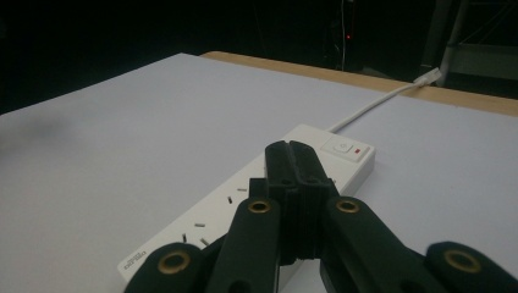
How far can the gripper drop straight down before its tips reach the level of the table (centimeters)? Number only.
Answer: 10.9
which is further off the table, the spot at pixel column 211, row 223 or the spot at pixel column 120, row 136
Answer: spot at pixel column 211, row 223
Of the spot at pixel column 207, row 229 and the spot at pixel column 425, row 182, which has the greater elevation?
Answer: spot at pixel column 207, row 229
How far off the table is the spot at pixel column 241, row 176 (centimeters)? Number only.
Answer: 2.2
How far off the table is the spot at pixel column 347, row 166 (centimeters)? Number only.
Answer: 2.4
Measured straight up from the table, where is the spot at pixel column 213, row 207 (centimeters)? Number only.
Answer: 2.3
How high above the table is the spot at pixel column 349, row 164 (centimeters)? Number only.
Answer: 2.4
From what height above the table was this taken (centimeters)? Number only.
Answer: 18.0
